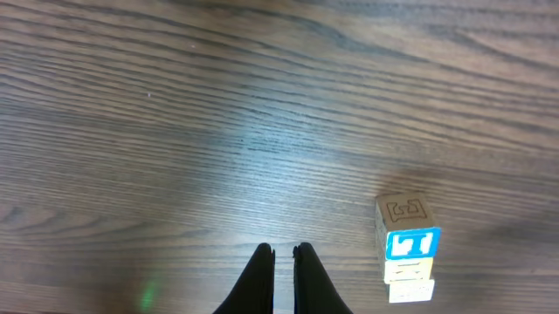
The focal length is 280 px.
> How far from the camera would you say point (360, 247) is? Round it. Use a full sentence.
Seen from the camera, point (360, 247) lies at a depth of 0.23 metres.
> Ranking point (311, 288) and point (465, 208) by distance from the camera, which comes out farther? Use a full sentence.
Between point (311, 288) and point (465, 208), the greater distance from the camera belongs to point (465, 208).
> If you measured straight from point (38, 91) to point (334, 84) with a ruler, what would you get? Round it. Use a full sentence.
The segment joining point (38, 91) and point (334, 84) has a length of 0.16 metres.
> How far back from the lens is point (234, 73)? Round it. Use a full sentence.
Point (234, 73) has a depth from the camera of 0.14 metres.
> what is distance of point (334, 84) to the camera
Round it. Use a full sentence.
Along the camera's viewing axis, point (334, 84) is 0.14 metres out.
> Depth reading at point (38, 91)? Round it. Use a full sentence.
The camera sees point (38, 91) at a depth of 0.15 metres.
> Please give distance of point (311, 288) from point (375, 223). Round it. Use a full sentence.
In the real scene, point (311, 288) and point (375, 223) are separated by 0.15 metres, point to point.
